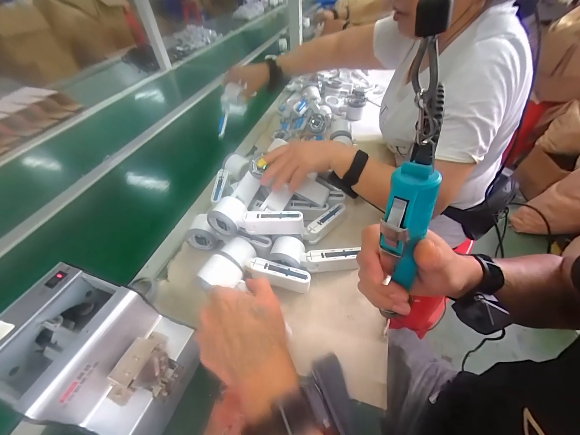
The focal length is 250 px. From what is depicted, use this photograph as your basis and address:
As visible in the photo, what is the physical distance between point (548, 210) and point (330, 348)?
4.696 ft

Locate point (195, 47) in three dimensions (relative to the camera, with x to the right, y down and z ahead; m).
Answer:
(-0.547, -0.978, 1.453)

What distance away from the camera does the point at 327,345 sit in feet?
1.205

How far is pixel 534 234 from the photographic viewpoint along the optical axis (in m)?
1.292

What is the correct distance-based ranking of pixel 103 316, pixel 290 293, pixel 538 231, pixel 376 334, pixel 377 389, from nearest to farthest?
1. pixel 103 316
2. pixel 377 389
3. pixel 376 334
4. pixel 290 293
5. pixel 538 231

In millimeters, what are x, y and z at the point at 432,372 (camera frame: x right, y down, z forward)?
(263, 286, 465)

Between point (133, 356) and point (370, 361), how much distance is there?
0.984 ft

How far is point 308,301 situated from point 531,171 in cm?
170.6

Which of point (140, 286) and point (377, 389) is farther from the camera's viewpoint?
point (140, 286)

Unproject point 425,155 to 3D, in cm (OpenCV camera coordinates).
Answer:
(9.4, -4.3, 17.6)

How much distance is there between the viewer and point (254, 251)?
0.444m

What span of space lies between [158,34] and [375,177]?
122.5 cm

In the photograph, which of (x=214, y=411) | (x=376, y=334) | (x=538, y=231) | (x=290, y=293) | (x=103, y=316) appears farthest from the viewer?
(x=538, y=231)

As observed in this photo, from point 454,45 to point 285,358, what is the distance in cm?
57.0

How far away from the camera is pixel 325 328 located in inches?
15.06

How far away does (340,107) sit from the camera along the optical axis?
78.9cm

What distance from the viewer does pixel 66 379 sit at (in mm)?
232

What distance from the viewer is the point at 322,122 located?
70.8 centimetres

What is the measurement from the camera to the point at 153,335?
0.312 meters

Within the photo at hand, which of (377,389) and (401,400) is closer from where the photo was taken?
(377,389)

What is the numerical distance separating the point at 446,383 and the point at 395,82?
632mm

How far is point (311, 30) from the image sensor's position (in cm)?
170.8

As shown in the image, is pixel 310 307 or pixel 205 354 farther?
pixel 310 307
